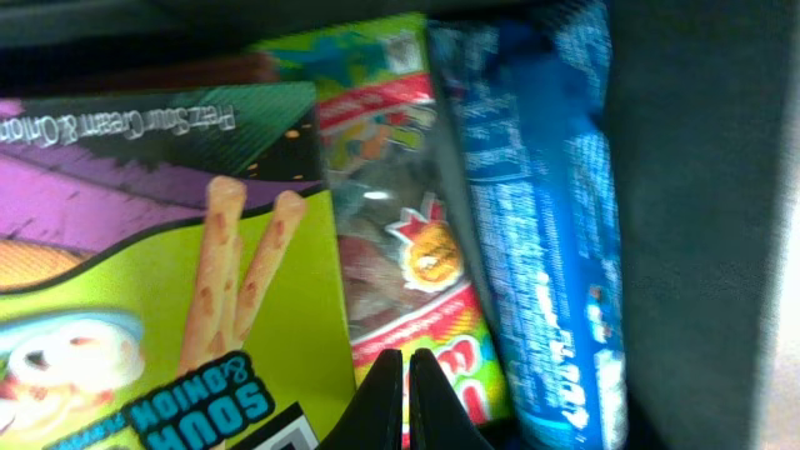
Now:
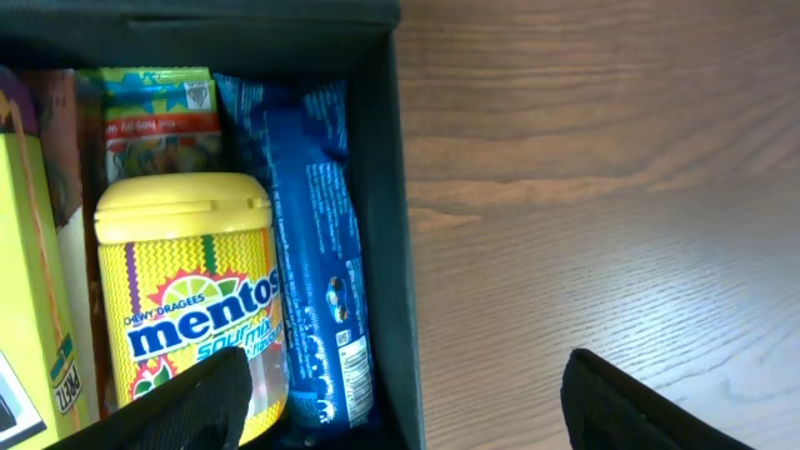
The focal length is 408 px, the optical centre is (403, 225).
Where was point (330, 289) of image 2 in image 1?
[591, 302]
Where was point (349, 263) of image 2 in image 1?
[609, 264]
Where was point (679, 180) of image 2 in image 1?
out of view
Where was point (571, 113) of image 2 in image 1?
out of view
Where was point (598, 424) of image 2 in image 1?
on the gripper
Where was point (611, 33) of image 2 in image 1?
out of view
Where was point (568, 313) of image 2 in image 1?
out of view
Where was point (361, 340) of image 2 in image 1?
[620, 359]
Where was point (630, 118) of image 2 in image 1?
out of view
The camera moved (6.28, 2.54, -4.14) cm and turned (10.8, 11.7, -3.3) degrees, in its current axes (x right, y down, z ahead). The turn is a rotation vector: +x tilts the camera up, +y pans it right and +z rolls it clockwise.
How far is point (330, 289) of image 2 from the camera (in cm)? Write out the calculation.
Match in image 1: (591, 302)
Lens distortion: small
Without the rotation = (591, 302) rotated by (-10.8, -11.7, 3.3) degrees = (498, 386)
Parallax in x = 498 − 330 = 168 px
Pixels from centre = 498 − 403 = 95 px
Depth = (focal length × move right − pixels from centre × move ahead) ÷ parallax = (408 × 6.28 − 95 × (-4.14)) ÷ 168 = (2562.24 − (-393.3)) ÷ 168 = 2955.54 ÷ 168 = 17.6 cm
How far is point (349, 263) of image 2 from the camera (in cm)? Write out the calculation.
Match in image 1: (609, 264)
Lens distortion: small
Without the rotation = (609, 264) rotated by (-10.8, -11.7, 3.3) degrees = (514, 347)
Parallax in x = 514 − 349 = 165 px
Pixels from centre = 514 − 403 = 111 px
Depth = (focal length × move right − pixels from centre × move ahead) ÷ parallax = (408 × 6.28 − 111 × (-4.14)) ÷ 165 = (2562.24 − (-459.54)) ÷ 165 = 3021.78 ÷ 165 = 18.3 cm
